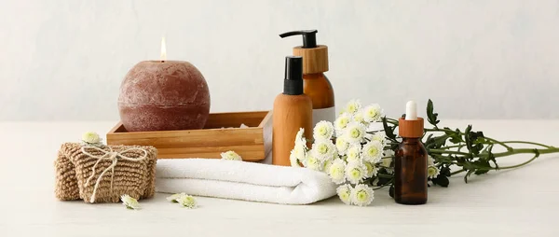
[request] Let's figure out how wide the brown round candle is. Use m. No need to be exact. Answer in JSON.
[reply] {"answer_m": 0.1}
[request] Does the small pump dispenser bottle seen at (290, 112) have a width larger than 0.025 m? Answer in JSON.
[reply] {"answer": true}
[request] Guess the length of the small pump dispenser bottle seen at (290, 112). Use m. No need to be exact. Answer in JSON.
[reply] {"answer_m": 0.1}
[request] larger object among the wooden tray and the dropper bottle seen at (410, 160)? Answer in JSON.
[reply] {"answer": "wooden tray"}
[request] The dropper bottle seen at (410, 160) less wide than 0.02 m? Answer in JSON.
[reply] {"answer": false}
